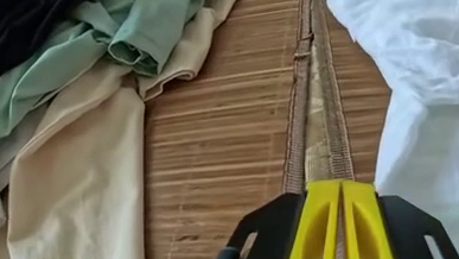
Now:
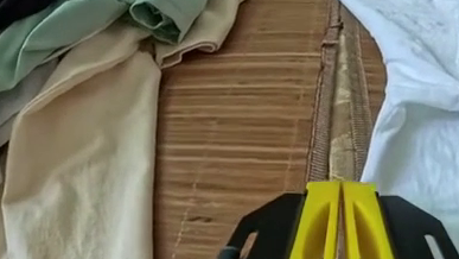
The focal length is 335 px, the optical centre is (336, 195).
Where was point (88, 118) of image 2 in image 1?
[80, 155]
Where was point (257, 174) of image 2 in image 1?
[238, 190]
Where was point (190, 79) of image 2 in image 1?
[172, 107]
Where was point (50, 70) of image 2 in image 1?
[40, 115]
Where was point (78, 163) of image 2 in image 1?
[74, 198]
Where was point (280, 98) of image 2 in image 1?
[257, 115]
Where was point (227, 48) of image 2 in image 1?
[204, 73]
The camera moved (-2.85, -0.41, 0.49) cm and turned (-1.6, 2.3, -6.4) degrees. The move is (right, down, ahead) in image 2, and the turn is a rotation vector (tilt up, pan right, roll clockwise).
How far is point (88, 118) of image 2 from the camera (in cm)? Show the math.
Match in image 1: (80, 155)
Lens distortion: too large to triangulate
Depth by eye ≈ 26.3 cm
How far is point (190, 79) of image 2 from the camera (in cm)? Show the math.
Match in image 1: (172, 107)
Lens distortion: too large to triangulate
Depth by eye ≈ 33.6 cm
